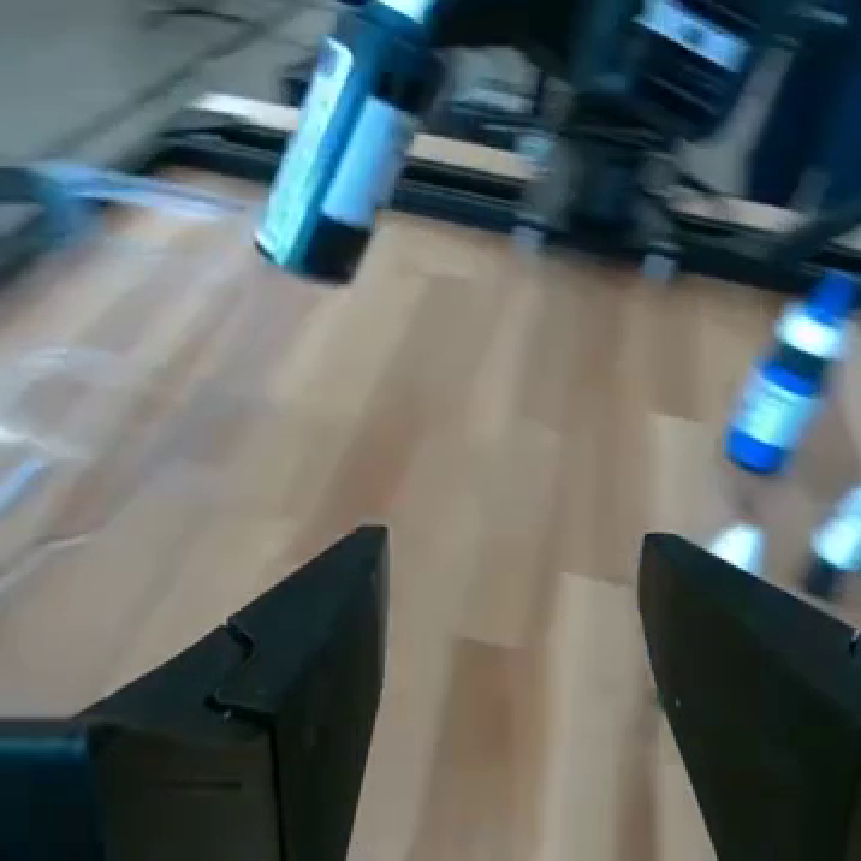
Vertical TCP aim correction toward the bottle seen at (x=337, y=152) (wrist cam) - Up
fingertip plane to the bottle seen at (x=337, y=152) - 16.7 cm
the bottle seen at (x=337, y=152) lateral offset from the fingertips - Left 4.9 cm
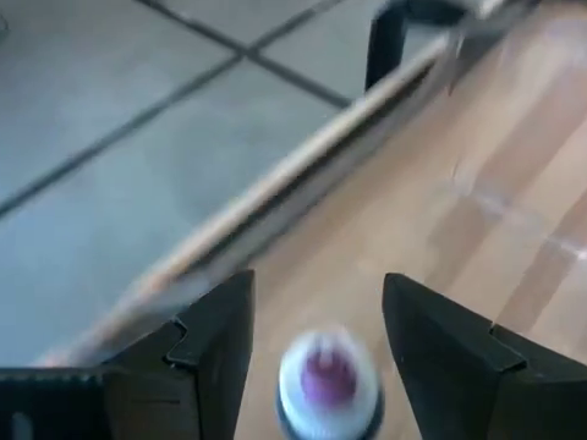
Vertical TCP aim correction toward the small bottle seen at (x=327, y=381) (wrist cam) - Down
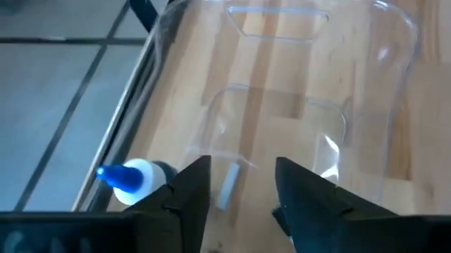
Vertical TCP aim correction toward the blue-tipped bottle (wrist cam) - Down
